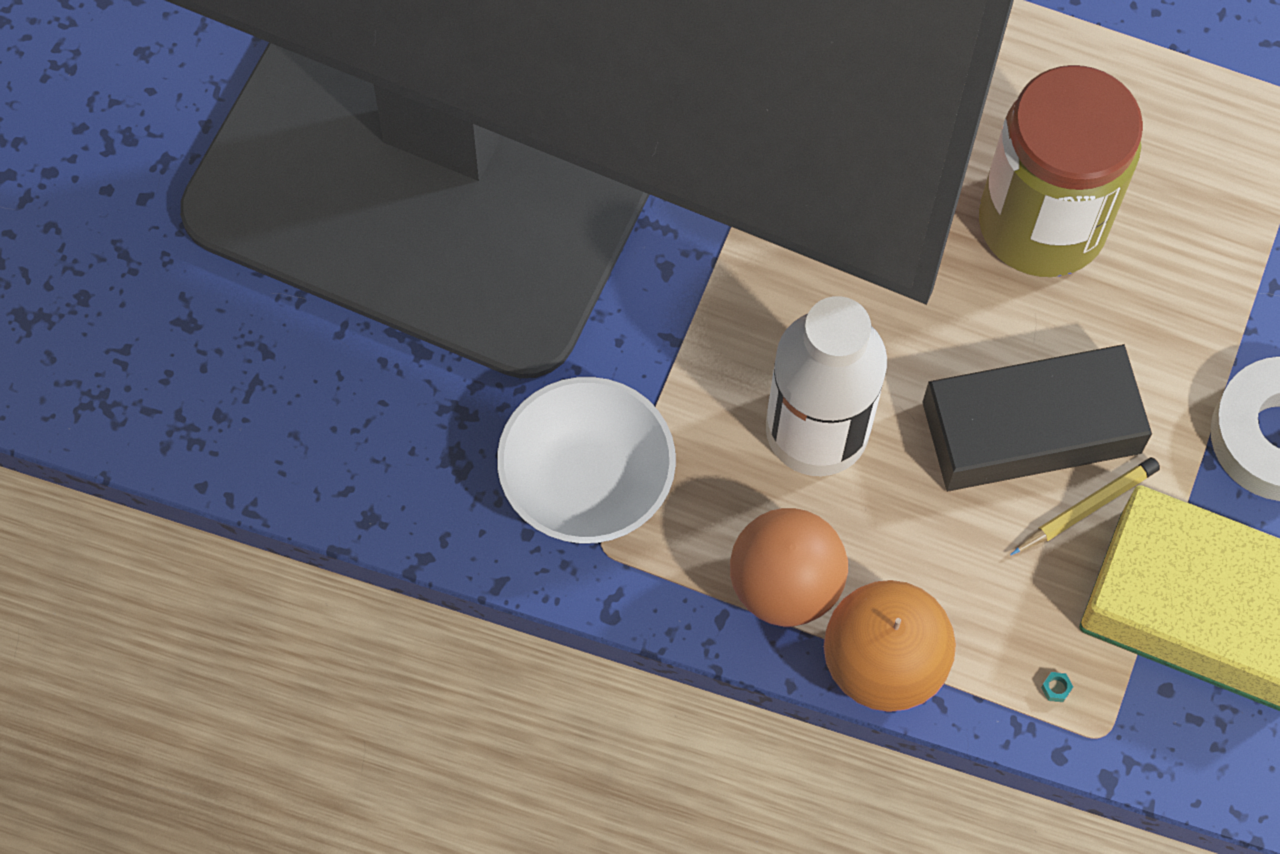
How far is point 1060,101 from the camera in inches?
48.09

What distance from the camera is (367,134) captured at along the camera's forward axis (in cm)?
132.6

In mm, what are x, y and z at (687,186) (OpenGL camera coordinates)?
(22, 114, -1199)

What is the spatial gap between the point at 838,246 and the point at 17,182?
44.2 cm

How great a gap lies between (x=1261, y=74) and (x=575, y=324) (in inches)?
15.60

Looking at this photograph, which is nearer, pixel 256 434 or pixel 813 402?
pixel 813 402

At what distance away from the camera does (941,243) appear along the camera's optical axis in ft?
3.751

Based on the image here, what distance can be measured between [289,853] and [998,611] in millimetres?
991

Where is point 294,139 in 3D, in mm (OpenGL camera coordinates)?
(-180, 150, -1324)

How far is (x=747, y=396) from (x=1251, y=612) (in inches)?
10.59

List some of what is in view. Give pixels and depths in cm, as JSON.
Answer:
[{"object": "pencil", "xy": [1091, 503], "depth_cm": 125.4}, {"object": "block", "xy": [1036, 417], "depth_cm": 124.7}]

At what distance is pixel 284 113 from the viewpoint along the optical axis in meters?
1.330

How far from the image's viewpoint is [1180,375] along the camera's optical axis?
128.9cm

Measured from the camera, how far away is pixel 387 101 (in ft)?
4.195

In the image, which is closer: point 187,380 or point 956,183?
point 956,183

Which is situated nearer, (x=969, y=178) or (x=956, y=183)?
(x=956, y=183)

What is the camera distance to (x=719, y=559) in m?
1.249

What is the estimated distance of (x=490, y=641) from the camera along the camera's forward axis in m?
2.148
